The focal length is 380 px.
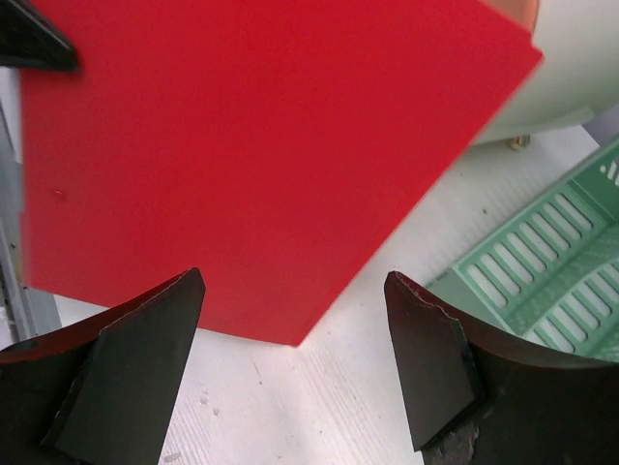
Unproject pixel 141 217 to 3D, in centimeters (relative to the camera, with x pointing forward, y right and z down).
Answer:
(25.4, -11.3, -1.4)

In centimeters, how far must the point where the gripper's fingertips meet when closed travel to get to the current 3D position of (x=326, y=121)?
9.6

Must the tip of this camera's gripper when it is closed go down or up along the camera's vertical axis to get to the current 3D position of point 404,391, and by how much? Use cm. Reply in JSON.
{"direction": "down", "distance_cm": 3.3}

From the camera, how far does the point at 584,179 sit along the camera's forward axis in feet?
1.505

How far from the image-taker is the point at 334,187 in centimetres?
23.0

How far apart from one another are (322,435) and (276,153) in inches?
10.67

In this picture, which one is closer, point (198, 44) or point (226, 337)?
point (198, 44)

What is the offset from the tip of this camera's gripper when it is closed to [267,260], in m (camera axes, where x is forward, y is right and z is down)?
(0.129, -0.025, -0.001)

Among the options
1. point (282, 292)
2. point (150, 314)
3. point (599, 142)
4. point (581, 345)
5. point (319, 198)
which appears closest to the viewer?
point (150, 314)

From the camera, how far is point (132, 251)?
27.5cm

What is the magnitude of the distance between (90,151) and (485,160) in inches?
17.91

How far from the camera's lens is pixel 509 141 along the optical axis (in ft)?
1.653

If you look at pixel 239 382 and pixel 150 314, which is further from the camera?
pixel 239 382

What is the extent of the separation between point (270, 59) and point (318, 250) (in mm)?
130

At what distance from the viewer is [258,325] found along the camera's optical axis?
345 millimetres

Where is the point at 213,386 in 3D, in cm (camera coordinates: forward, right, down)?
(36.1, -9.3, 14.1)

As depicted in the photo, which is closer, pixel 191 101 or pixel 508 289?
pixel 191 101

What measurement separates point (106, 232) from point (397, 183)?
0.200 meters

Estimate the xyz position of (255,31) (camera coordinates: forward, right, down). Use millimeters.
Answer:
(174, -25, -96)

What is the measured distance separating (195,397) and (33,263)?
181 mm

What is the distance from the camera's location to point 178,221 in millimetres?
256

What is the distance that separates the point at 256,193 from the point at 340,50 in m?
0.096

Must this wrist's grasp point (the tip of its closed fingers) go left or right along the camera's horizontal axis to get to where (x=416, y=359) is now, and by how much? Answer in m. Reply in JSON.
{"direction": "right", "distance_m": 0.037}

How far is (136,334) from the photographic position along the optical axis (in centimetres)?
9.3

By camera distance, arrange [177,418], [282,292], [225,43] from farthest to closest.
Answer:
[177,418] > [282,292] > [225,43]

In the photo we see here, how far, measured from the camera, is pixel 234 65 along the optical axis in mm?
186

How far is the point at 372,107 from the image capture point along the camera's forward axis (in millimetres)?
195
